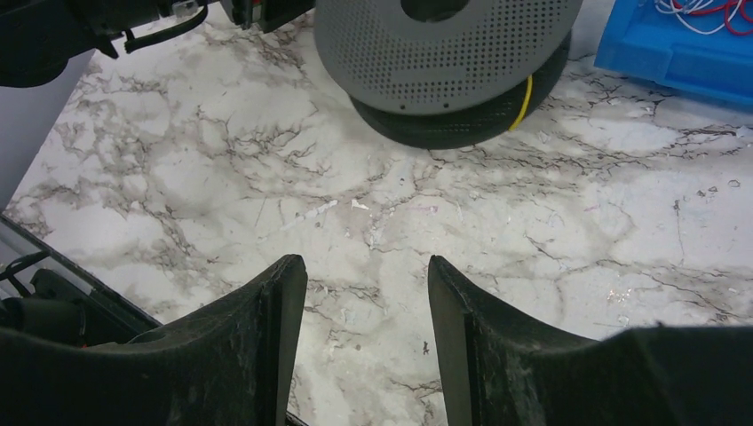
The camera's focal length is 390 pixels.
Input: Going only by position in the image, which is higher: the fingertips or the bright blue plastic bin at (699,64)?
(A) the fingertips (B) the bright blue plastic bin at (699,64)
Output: B
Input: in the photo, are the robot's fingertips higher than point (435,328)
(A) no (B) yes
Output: B
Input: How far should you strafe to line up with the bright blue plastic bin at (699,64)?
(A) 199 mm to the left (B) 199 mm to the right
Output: B
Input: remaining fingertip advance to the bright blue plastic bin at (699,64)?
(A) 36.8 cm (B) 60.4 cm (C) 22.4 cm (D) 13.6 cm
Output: D
